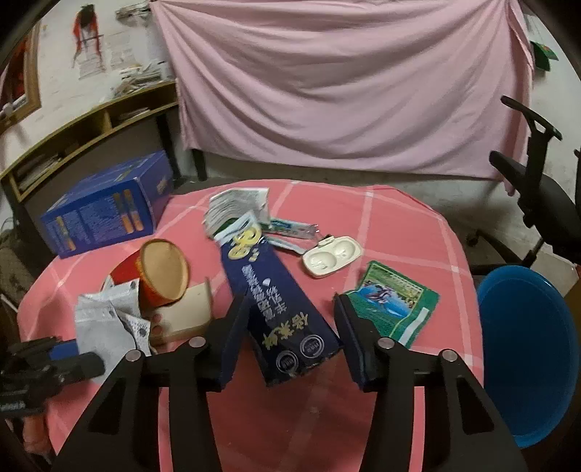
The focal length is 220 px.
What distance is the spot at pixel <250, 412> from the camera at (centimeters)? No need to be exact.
10 centimeters.
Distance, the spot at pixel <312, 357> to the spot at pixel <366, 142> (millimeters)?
964 millimeters.
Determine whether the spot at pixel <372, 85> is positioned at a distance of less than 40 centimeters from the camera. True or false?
False.
